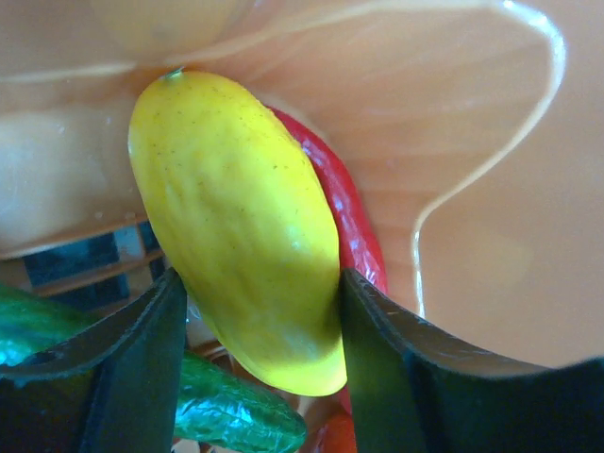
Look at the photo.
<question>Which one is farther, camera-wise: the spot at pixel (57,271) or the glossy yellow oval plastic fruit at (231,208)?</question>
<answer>the spot at pixel (57,271)</answer>
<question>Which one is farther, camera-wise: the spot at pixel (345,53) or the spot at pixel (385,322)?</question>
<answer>the spot at pixel (345,53)</answer>
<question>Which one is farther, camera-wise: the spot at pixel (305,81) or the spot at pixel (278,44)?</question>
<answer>the spot at pixel (305,81)</answer>
